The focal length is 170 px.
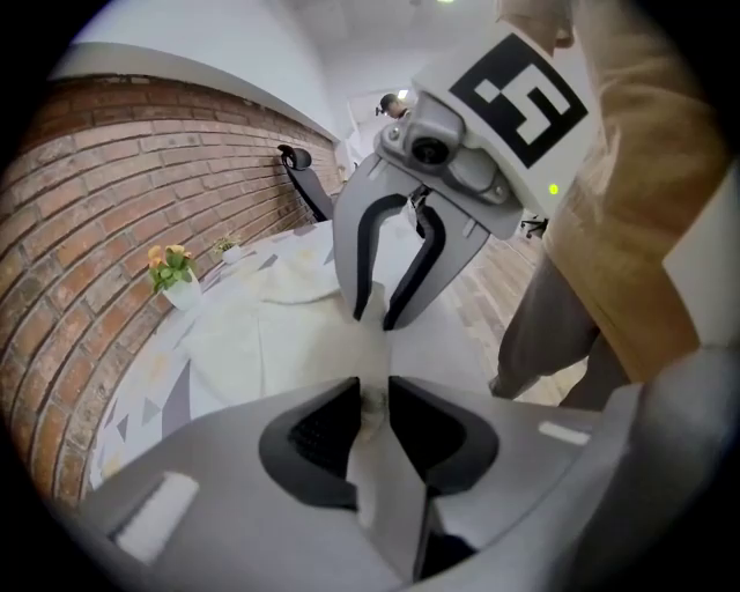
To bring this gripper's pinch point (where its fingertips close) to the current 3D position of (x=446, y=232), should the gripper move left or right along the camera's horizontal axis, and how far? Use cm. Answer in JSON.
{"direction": "right", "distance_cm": 4.4}

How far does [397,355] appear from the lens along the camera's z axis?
5.06 inches

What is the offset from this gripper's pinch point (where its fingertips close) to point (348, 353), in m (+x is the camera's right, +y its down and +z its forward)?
(-0.028, -0.004, 0.029)

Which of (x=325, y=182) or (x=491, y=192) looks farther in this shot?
(x=325, y=182)

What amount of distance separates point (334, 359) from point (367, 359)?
28mm

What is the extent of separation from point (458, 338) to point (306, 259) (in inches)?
11.09

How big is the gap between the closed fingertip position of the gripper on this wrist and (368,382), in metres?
0.016

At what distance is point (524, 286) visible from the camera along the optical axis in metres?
1.056

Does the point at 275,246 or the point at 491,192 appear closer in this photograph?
the point at 491,192

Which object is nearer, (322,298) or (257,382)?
(257,382)

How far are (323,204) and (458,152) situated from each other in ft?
3.438

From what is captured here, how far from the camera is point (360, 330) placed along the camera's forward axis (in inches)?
6.13

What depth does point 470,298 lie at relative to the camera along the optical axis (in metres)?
1.101

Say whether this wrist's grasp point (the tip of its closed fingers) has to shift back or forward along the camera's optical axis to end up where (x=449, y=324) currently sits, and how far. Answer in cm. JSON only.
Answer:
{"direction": "forward", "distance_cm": 3.3}

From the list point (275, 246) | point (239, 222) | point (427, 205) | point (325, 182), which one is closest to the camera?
point (427, 205)

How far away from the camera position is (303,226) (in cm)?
108.7

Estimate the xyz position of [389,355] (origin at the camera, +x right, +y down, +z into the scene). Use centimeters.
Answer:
(1.3, 4.8, 13.0)

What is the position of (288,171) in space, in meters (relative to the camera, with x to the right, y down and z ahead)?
(-0.428, -0.622, 0.722)

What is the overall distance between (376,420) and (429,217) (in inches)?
5.50

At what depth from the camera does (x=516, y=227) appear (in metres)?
0.104

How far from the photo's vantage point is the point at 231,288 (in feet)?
0.967

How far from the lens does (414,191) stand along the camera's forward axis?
0.108 metres

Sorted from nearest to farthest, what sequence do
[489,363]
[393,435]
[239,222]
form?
1. [393,435]
2. [239,222]
3. [489,363]

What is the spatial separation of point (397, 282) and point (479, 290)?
1191 millimetres

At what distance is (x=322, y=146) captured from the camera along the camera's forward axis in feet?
5.143

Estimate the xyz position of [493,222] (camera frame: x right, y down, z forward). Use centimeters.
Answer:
(8.8, -5.2, 10.6)

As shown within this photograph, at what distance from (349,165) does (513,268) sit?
246.3 cm
